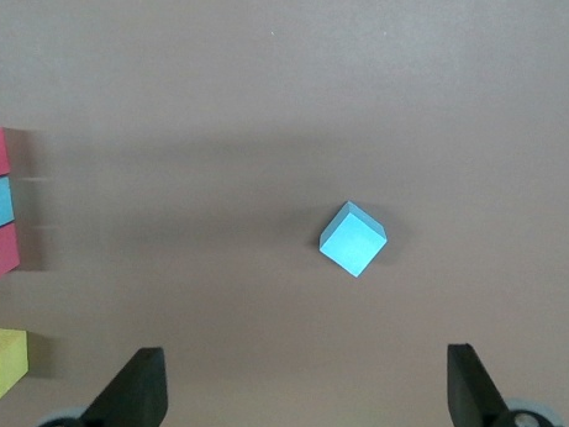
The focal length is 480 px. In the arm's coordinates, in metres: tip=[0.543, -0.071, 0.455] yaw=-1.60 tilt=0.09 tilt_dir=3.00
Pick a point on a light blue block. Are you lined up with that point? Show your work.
Light blue block: pixel (354, 237)
Going straight down, the gripper lands at: (331, 152)
Offset right in the picture ~ 0.028 m
Offset up in the picture ~ -0.094 m
Picture right, in the arm's axes = (cos(yaw), sin(yaw)) = (cos(-1.60), sin(-1.60)) = (-0.029, -1.000)
Picture up, in the arm's axes = (-sin(yaw), cos(yaw)) = (1.000, -0.029)
Move = offset right * picture right + offset up * picture up = 0.028 * (-0.029, -1.000) + (-0.094) * (1.000, -0.029) = (-0.095, -0.025) m
Target = tip + move = (0.543, -0.071) + (-0.095, -0.025) = (0.448, -0.096) m
Length of the move = sqrt((-0.095)**2 + (-0.025)**2) = 0.098 m
Lined up (within 0.02 m)? 0.098 >= 0.02, so no
